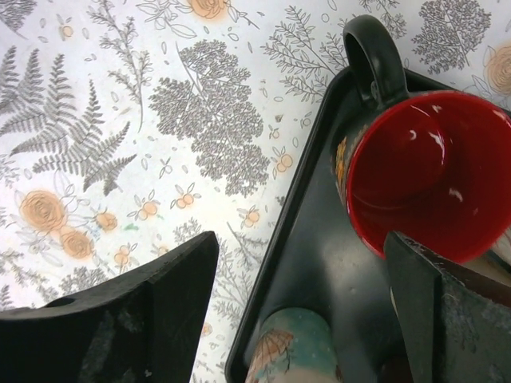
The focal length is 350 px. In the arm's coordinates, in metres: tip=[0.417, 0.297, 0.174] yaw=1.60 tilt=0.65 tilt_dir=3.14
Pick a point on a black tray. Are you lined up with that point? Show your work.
Black tray: pixel (321, 275)
Spot straight below the gripper: (299, 178)
Error right in the picture ≈ 0.020 m
Error up in the picture ≈ -0.100 m
Picture right, in the arm's axes = (cos(yaw), sin(yaw)) = (cos(1.60), sin(1.60)) = (-0.029, 1.000)
Picture up, in the arm's axes = (-sin(yaw), cos(yaw)) = (-1.000, -0.029)
Move = error right × picture right + error up × picture up = 0.020 × (-0.029, 1.000) + (-0.100) × (-1.000, -0.029) = (0.099, 0.023) m
New position = tip + move = (0.417, 0.297) + (0.099, 0.023) = (0.516, 0.320) m
Distance to move = √(0.099² + 0.023²) = 0.102 m
Lined up (within 0.02 m)? 0.102 ≥ 0.02, so no
